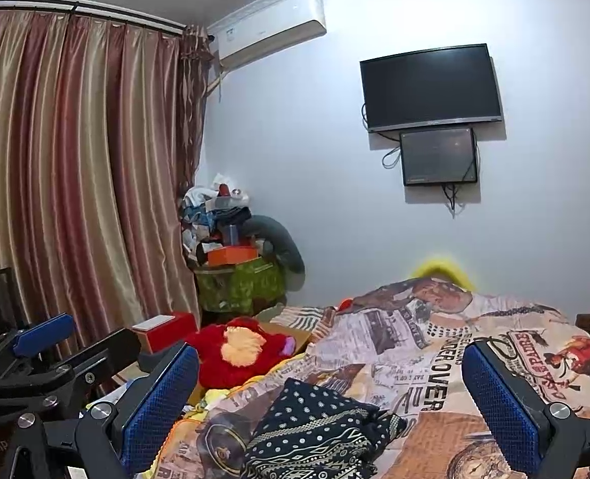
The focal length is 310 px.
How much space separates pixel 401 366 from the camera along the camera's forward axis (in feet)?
1.99

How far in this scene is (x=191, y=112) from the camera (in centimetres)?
220.8

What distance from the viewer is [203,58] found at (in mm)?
2196

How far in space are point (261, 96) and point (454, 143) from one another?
1368 millimetres

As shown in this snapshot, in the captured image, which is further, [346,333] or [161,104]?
[161,104]

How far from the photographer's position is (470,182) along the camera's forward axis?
139.7cm

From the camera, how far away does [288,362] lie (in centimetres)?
73.8

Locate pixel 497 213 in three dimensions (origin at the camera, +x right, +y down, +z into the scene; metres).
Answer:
(1.057, -0.149, 1.397)

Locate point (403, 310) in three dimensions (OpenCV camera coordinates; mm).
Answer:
(329, 216, 898)

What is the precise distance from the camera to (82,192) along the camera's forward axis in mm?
1487

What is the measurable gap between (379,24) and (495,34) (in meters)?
0.71

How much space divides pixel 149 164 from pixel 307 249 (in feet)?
3.99

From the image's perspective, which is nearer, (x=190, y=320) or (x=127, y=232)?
(x=190, y=320)

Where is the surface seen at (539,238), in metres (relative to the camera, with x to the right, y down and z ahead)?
(1.277, -0.019, 1.279)

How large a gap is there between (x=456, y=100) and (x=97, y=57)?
2.22 metres

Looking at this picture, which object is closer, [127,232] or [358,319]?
[358,319]

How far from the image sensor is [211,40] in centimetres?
226.1

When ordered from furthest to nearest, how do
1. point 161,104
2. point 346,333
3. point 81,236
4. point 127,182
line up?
point 161,104 > point 127,182 > point 81,236 > point 346,333

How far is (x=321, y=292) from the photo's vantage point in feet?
6.75

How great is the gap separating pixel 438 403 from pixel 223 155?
7.352 ft

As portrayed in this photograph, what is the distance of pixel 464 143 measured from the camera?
137.1 centimetres

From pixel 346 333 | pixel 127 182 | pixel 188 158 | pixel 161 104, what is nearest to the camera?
pixel 346 333

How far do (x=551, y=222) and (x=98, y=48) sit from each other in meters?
2.94
